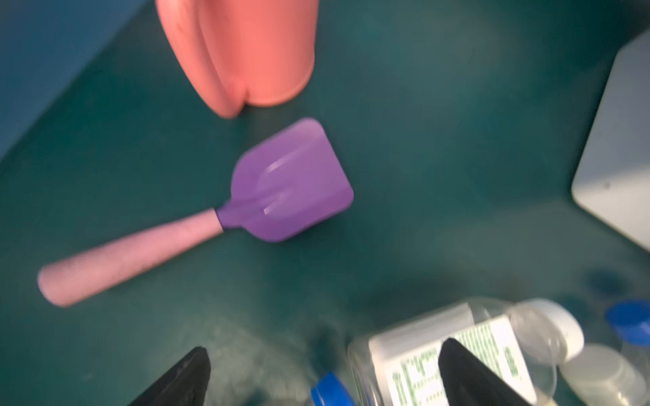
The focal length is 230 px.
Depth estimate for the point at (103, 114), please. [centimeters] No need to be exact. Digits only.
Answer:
18
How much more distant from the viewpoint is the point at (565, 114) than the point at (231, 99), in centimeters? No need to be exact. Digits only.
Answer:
7
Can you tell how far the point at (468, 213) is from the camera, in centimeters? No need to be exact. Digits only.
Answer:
20
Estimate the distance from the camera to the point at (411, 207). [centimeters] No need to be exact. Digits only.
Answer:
20
